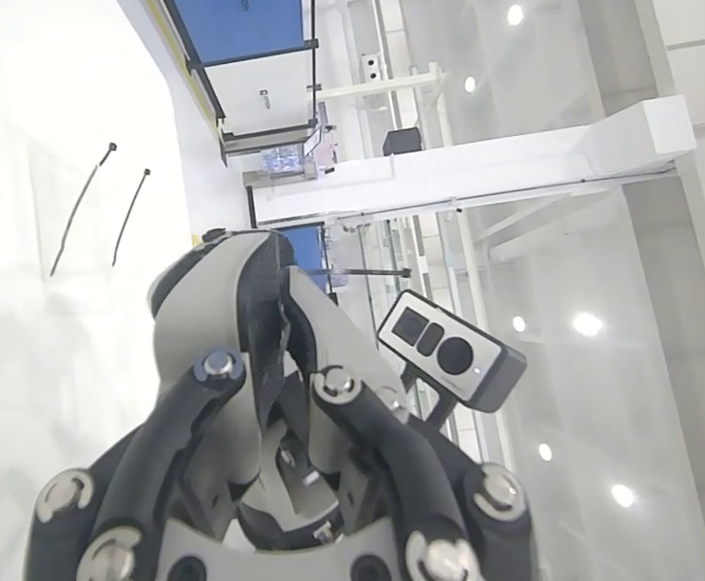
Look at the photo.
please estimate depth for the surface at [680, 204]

I'd estimate 3224 mm.

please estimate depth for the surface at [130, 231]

I'd estimate 398 mm.

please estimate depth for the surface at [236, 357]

I'd estimate 92 mm.

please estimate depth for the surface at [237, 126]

I'd estimate 3824 mm.

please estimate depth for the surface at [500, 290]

I'd estimate 4942 mm.

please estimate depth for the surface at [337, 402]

I'd estimate 87 mm.

